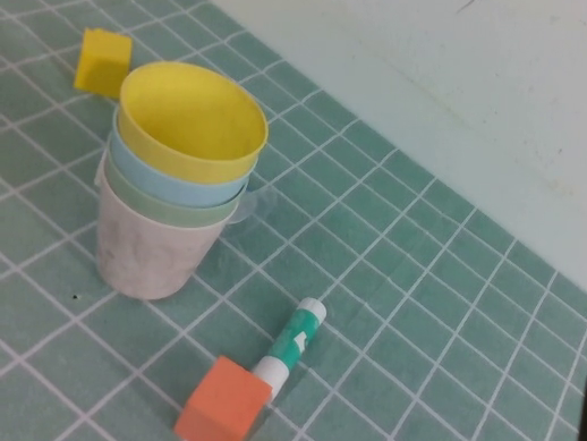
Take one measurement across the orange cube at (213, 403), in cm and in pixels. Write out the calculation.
Real span ≈ 3.6 cm
Edges: (193, 391), (250, 426)
Span in the image = √((250 − 193)² + (426 − 391)²) = 67 px
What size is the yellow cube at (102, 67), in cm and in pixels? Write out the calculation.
Real span ≈ 4.9 cm
Edges: (98, 93), (110, 32)
Span in the image = √((110 − 98)² + (93 − 32)²) = 62 px
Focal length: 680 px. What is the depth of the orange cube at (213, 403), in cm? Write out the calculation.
Distance from the camera = focal length × real span ÷ span in the image = 680 × 3.6 ÷ 67 = 36.5 cm
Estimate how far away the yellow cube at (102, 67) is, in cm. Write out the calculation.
Distance from the camera = focal length × real span ÷ span in the image = 680 × 4.9 ÷ 62 = 53.7 cm
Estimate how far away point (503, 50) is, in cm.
57.6
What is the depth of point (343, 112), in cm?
65.2
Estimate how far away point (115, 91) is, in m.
0.535
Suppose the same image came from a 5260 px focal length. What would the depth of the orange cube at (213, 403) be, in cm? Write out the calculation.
Distance from the camera = focal length × real span ÷ span in the image = 5260 × 3.6 ÷ 67 = 282.6 cm
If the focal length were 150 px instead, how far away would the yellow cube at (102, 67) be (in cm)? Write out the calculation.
Distance from the camera = focal length × real span ÷ span in the image = 150 × 4.9 ÷ 62 = 11.9 cm
